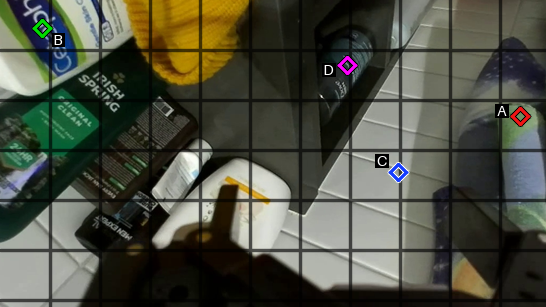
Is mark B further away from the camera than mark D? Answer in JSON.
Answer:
{"estimate": false}
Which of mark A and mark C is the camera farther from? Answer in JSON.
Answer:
{"estimate": "mark C"}
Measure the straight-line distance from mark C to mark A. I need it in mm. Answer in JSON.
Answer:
{"estimate_mm": 167}
